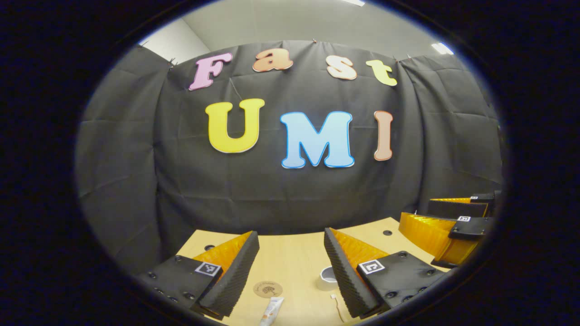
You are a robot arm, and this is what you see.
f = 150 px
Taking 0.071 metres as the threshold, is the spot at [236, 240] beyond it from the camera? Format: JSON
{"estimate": true}

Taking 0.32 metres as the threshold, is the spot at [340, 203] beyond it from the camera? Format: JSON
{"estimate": true}

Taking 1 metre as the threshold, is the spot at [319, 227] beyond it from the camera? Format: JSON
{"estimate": false}

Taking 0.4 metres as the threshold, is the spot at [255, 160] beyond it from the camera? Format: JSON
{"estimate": true}

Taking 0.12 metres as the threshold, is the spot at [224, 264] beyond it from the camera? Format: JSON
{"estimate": false}

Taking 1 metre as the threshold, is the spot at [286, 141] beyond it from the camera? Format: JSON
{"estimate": false}

